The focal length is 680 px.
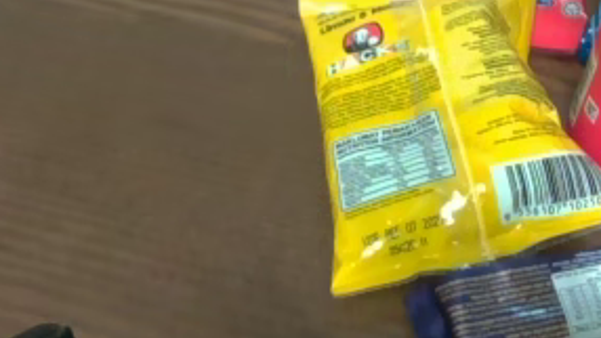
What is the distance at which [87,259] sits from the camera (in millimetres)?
261

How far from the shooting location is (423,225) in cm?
23.2

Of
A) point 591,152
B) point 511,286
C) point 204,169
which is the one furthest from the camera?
point 204,169

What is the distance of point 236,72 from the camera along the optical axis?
316 mm

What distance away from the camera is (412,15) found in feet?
0.925

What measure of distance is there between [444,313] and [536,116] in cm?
7.9

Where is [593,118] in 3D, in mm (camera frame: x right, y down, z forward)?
(113, -19, 250)

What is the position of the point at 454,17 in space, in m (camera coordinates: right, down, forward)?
(0.063, -0.062, 0.272)

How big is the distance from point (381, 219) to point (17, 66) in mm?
190

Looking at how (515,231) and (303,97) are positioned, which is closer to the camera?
(515,231)

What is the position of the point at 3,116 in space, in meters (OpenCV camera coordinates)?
(-0.124, -0.023, 0.306)

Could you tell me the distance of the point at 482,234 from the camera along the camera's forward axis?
228mm

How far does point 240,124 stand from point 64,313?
0.100 metres

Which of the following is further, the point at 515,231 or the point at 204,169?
the point at 204,169

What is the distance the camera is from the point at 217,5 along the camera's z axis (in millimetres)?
346

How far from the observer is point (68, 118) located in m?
0.304

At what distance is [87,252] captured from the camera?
262 millimetres

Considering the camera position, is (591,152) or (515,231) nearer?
(515,231)

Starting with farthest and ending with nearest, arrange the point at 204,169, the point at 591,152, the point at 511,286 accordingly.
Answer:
1. the point at 204,169
2. the point at 591,152
3. the point at 511,286

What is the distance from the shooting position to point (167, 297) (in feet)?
0.817

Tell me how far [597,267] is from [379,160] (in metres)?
0.084

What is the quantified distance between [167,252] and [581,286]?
14.7cm

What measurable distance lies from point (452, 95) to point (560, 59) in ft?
0.291
